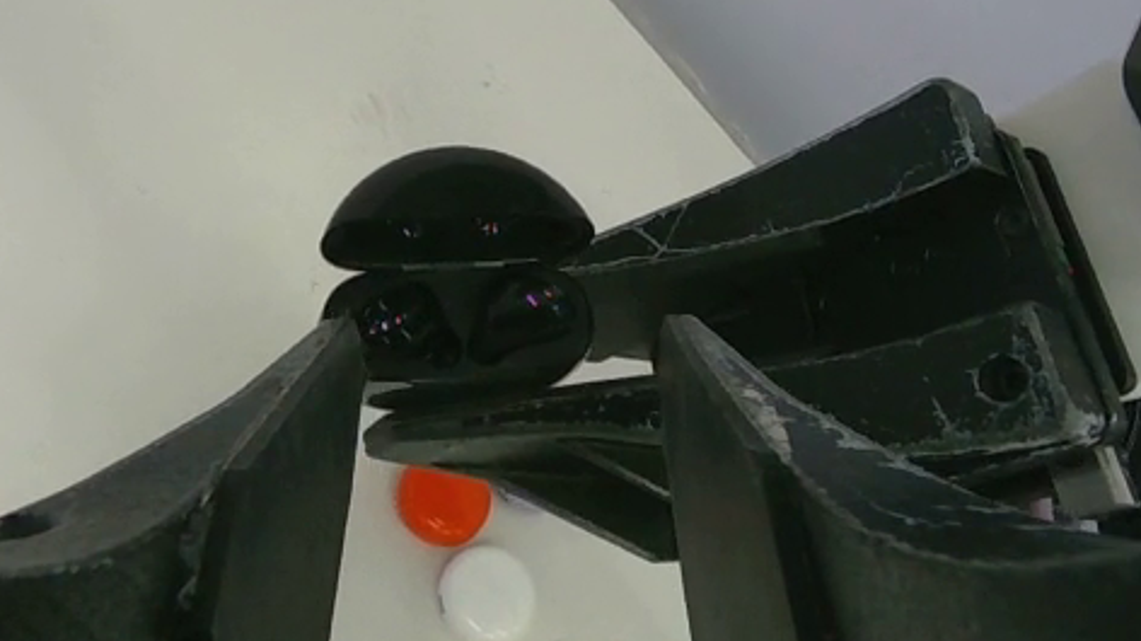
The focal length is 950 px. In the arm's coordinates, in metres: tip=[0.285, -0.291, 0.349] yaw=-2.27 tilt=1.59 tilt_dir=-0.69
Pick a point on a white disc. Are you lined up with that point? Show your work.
White disc: at (487, 598)
Spot straight below the gripper: (465, 394)
Gap right in the picture ≈ 0.120 m
Gap up in the picture ≈ 0.075 m, after correcting for the viewing angle (in raw pixels, the point is below the landing spot)
Picture right, in the arm's axes = (cos(yaw), sin(yaw)) = (cos(-2.27), sin(-2.27)) = (-0.644, -0.765)
Picture up, in the arm's axes = (-sin(yaw), cos(yaw)) = (0.765, -0.644)
Move = gap right × picture right + gap up × picture up = 0.120 × (-0.644, -0.765) + 0.075 × (0.765, -0.644) = (-0.020, -0.140) m
Goal = tip + move = (0.285, -0.291) + (-0.020, -0.140) = (0.265, -0.431) m
Length of the move = √((-0.020)² + (-0.140)²) = 0.141 m
Lined up (within 0.02 m)? 0.141 ≥ 0.02, so no
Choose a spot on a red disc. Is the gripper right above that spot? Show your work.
Red disc: at (446, 499)
Spot straight below the gripper: (465, 394)
Gap right in the picture ≈ 0.093 m, after correcting for the viewing angle (in raw pixels, the point is left of the landing spot)
Gap up in the picture ≈ 0.118 m, after correcting for the viewing angle (in raw pixels, the point is below the landing spot)
Picture right, in the arm's axes = (cos(yaw), sin(yaw)) = (cos(-2.27), sin(-2.27)) = (-0.644, -0.765)
Picture up, in the arm's axes = (-sin(yaw), cos(yaw)) = (0.765, -0.644)
Move = gap right × picture right + gap up × picture up = 0.093 × (-0.644, -0.765) + 0.118 × (0.765, -0.644) = (0.030, -0.147) m
Goal = tip + move = (0.285, -0.291) + (0.030, -0.147) = (0.315, -0.438) m
Length of the move = √(0.030² + (-0.147)²) = 0.150 m
Lined up (within 0.02 m)? 0.150 ≥ 0.02, so no
